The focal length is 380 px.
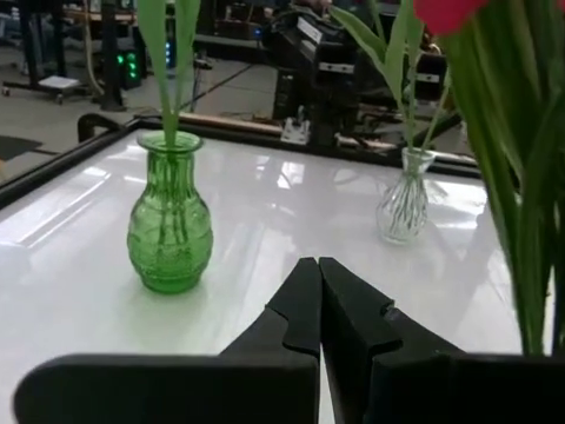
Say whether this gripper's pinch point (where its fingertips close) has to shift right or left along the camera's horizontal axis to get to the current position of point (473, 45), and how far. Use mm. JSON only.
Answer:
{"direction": "right", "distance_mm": 35}

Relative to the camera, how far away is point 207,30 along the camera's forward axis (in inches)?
50.38

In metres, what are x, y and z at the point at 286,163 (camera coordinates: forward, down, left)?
(0.644, -0.082, -0.007)

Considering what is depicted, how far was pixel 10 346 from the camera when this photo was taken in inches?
10.27

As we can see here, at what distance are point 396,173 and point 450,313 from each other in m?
0.36

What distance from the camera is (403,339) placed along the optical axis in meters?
0.06

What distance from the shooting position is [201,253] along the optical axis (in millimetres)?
323

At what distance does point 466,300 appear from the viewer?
1.232ft

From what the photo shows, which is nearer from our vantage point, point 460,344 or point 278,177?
point 460,344

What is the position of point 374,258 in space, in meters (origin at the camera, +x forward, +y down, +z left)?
(0.421, 0.051, -0.102)

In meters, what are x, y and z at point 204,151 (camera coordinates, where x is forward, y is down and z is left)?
(0.637, -0.101, 0.130)

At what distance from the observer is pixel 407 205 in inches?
17.51

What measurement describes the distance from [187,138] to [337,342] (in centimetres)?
25.3

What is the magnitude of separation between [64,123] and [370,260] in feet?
10.66

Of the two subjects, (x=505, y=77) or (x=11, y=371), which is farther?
(x=11, y=371)

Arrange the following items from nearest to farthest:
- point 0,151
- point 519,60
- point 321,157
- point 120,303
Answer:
point 519,60 → point 120,303 → point 321,157 → point 0,151

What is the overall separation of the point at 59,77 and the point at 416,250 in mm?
4377

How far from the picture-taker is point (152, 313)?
0.31 meters

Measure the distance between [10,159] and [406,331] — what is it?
9.292 ft

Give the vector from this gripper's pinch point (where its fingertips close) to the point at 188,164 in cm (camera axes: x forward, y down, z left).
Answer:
(18.4, -5.7, 8.2)

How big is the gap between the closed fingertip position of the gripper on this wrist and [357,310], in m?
0.04

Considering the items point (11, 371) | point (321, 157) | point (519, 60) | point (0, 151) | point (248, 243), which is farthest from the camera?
point (0, 151)

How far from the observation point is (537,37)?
0.09 meters

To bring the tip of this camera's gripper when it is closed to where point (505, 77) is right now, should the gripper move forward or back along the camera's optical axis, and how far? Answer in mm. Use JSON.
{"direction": "back", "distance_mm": 19}

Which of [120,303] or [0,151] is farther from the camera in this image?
[0,151]

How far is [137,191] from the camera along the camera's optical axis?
1.587 ft

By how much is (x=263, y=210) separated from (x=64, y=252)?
22.7 centimetres
